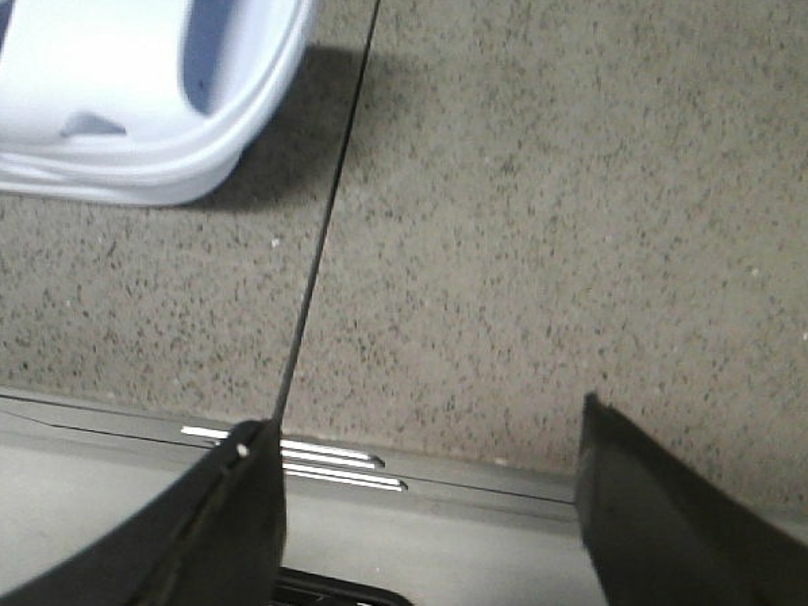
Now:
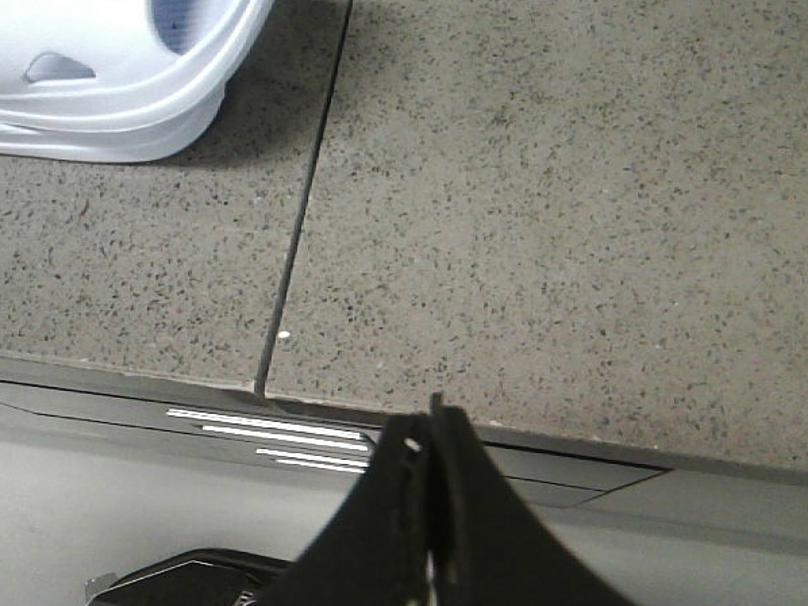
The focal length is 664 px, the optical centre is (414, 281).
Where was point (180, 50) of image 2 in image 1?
[208, 113]
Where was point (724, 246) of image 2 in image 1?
[722, 294]
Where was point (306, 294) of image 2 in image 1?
[321, 334]
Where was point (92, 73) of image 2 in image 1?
[124, 131]
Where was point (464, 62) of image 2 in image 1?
[474, 112]
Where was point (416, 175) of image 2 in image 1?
[427, 220]
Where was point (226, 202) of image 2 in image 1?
[246, 244]
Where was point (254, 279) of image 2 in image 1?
[272, 319]
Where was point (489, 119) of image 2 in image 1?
[498, 168]
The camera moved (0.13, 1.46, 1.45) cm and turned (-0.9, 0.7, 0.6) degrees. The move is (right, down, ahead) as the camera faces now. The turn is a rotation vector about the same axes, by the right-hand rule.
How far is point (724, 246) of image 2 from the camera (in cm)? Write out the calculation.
In image 1: (722, 294)
Lens distortion: small
With the camera's turn undone = (722, 294) rotated by (0.9, -0.7, -0.6) degrees = (712, 280)
Parallax in y = 280 - 246 = 34 px
Pixels from centre = 280 - 281 = -1 px
Depth = (focal length · move down - pixels from centre · move ahead) / parallax = (664 · 1.46 - (-1) · 1.45) / 34 = (969.44 - (-1.45)) / 34 = 970.89 / 34 = 28.6 cm
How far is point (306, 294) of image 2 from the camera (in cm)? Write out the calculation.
In image 1: (321, 334)
Lens distortion: small
With the camera's turn undone = (321, 334) rotated by (0.9, -0.7, -0.6) degrees = (313, 325)
Parallax in y = 325 - 294 = 31 px
Pixels from centre = 325 - 281 = 44 px
Depth = (focal length · move down - pixels from centre · move ahead) / parallax = (664 · 1.46 - 44 · 1.45) / 31 = (969.44 - 63.8) / 31 = 905.64 / 31 = 29.2 cm
